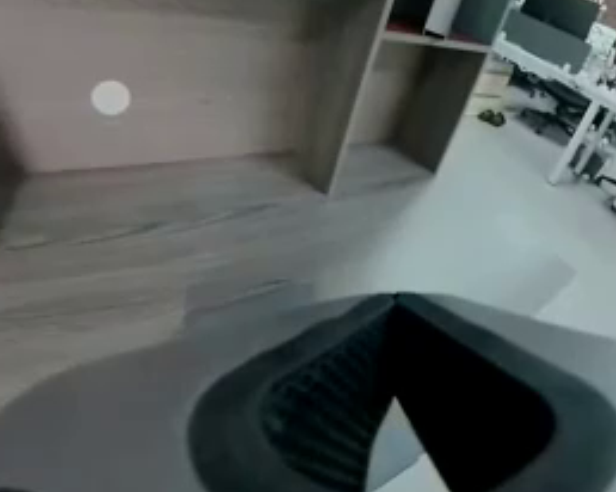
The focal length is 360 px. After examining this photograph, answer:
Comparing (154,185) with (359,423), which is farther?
(154,185)

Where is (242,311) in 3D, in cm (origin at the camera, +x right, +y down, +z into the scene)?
(-7.2, 7.3, 41.9)

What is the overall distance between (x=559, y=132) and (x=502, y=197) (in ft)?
6.500

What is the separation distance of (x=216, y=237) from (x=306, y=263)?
12.1 cm

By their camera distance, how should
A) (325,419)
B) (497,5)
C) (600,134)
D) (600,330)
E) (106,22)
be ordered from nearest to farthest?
(325,419)
(106,22)
(497,5)
(600,330)
(600,134)

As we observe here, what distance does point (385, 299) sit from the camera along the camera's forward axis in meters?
0.113

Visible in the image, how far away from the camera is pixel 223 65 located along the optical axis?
47.5 centimetres

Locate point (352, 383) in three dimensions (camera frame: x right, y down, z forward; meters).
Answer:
(0.011, 0.038, 0.103)

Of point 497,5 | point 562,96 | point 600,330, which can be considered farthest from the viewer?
point 562,96

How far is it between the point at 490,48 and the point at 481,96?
279.6 cm

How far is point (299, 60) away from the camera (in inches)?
20.28

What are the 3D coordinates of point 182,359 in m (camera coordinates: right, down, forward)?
(-0.123, 0.114, 0.372)

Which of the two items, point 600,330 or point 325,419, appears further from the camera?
point 600,330

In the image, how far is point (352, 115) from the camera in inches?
18.68

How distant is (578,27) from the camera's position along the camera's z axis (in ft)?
5.626

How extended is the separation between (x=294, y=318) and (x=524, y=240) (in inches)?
17.50

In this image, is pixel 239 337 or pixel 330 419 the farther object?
pixel 239 337

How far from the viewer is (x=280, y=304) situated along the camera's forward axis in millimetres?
434

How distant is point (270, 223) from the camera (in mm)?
521

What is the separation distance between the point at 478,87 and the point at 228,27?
2972 millimetres

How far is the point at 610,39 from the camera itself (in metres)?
2.337

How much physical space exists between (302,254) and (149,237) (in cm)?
19.4

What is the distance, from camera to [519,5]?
2.133 m
